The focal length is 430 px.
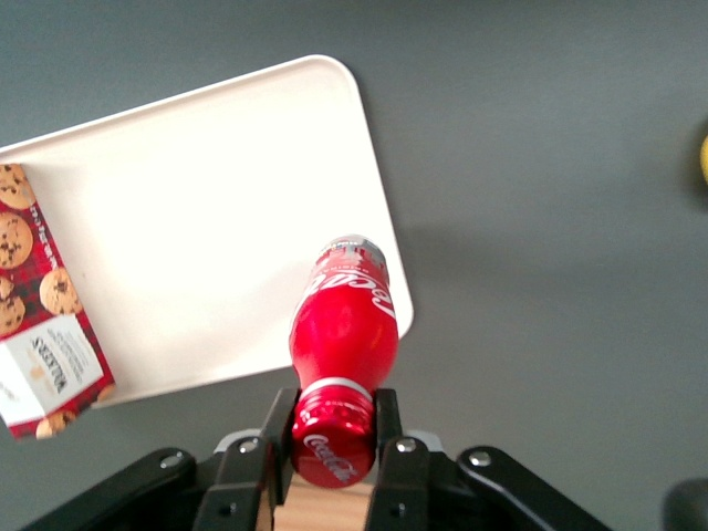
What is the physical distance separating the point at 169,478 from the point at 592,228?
1.291 feet

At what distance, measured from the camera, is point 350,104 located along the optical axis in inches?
14.40

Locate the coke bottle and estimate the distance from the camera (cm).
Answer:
(344, 321), 16.1 cm

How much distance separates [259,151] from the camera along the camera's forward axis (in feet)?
1.241

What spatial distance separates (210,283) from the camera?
41.1cm

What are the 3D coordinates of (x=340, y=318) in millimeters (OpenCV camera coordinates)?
(-7, 20, 161)

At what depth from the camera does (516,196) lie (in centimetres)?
38.1

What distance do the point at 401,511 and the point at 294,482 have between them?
40.9 centimetres

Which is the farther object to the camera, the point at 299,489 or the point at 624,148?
the point at 299,489

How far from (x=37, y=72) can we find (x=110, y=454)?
0.390 m

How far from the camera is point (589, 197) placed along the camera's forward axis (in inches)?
14.91

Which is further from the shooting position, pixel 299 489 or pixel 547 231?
pixel 299 489

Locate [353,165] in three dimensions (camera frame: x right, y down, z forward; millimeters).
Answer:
(-5, -89, 378)

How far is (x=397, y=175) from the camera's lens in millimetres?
380

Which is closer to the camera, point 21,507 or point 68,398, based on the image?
point 68,398

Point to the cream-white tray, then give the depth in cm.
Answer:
(199, 221), 39.6 cm

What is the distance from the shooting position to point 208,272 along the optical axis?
0.408m

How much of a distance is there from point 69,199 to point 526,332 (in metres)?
0.452

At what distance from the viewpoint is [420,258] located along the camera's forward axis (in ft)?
1.308
